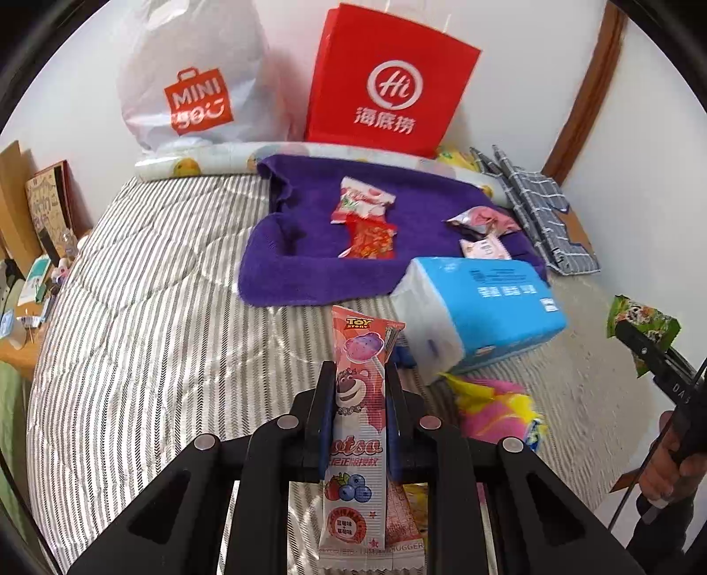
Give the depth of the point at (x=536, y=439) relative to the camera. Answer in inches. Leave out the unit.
4.8

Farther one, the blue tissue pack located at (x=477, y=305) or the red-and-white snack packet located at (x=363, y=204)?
red-and-white snack packet

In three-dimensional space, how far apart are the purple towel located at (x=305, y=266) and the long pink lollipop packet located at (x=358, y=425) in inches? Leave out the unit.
5.3

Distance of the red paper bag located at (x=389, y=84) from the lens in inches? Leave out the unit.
12.3

